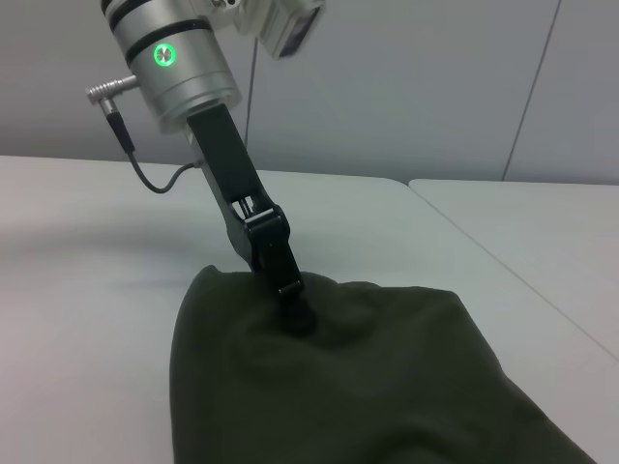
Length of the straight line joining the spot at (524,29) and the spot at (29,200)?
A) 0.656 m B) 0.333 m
A
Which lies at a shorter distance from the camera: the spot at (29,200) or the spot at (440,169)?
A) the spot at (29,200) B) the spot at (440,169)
A
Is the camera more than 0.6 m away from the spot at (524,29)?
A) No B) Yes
B
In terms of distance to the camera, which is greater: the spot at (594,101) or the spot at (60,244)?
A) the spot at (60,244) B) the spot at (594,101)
B
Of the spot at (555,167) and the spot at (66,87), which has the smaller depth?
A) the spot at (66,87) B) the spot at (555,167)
A
